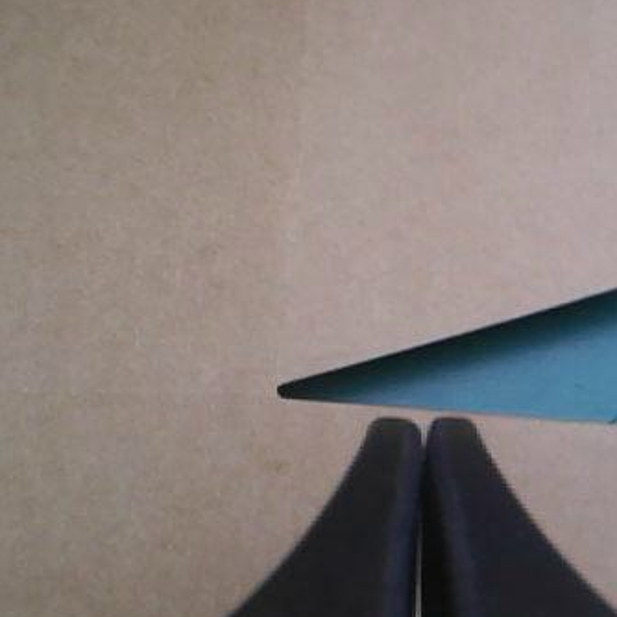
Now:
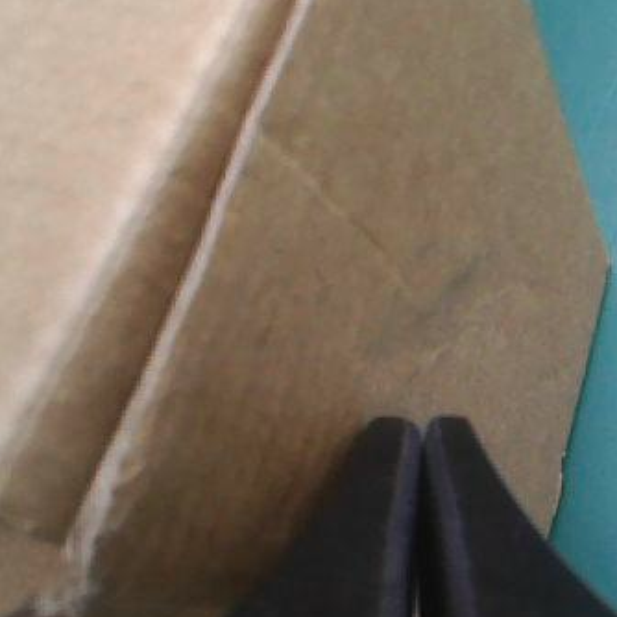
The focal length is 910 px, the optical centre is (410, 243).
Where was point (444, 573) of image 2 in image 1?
on the gripper
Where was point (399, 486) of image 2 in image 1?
on the gripper
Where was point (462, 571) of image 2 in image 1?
on the gripper
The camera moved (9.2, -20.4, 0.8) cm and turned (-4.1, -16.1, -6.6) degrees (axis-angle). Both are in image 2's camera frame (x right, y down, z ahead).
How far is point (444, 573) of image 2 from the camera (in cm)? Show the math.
Same point in image 1: it moves with the camera, so can't triangulate
Depth by eye ~ 8.6 cm
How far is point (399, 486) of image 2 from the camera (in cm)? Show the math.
Same point in image 1: it moves with the camera, so can't triangulate
Depth by eye ~ 9.8 cm
